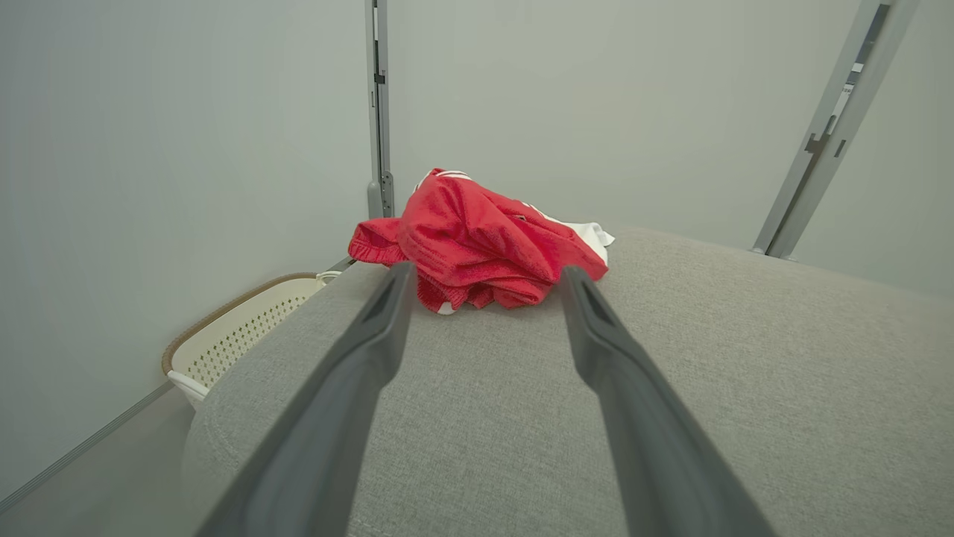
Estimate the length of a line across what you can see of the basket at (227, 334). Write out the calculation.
Real span ≈ 25.1 cm
Edge pixels: (175, 384), (291, 273)
Span in the image = √((291 − 175)² + (384 − 273)²) = 161 px
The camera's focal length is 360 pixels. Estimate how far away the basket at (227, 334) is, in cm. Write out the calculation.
Distance from the camera = focal length × real span ÷ span in the image = 360 × 25.1 ÷ 161 = 56.1 cm
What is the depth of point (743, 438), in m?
0.24
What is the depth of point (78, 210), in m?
0.40
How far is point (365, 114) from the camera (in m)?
0.86
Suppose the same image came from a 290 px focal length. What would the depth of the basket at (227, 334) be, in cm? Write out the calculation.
Distance from the camera = focal length × real span ÷ span in the image = 290 × 25.1 ÷ 161 = 45.2 cm
